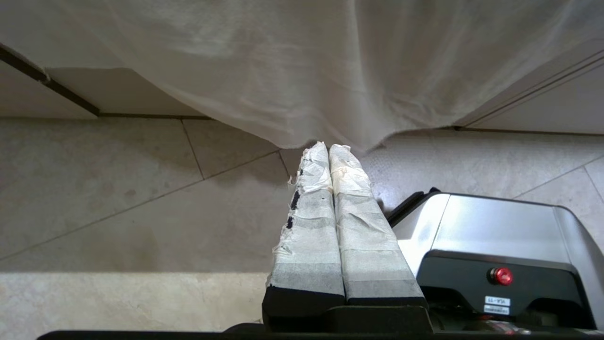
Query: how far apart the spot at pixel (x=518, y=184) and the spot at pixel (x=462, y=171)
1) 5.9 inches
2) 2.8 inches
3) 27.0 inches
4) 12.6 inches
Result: 1
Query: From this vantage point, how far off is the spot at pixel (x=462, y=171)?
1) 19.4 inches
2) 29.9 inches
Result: 2
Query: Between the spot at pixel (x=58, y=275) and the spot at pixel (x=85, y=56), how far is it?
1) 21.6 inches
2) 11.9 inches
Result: 1
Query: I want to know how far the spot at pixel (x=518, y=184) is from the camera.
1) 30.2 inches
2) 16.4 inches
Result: 1
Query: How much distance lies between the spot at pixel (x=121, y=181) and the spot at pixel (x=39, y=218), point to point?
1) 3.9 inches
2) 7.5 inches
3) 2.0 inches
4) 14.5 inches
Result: 2
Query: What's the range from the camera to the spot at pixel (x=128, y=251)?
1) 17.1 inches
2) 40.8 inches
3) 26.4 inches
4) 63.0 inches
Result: 3
